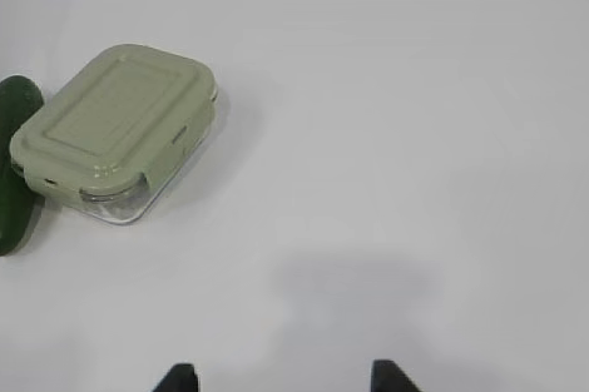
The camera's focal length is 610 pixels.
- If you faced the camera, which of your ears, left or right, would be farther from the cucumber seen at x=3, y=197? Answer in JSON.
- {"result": "left"}
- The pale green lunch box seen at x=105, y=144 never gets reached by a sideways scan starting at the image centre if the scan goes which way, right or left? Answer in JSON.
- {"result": "right"}
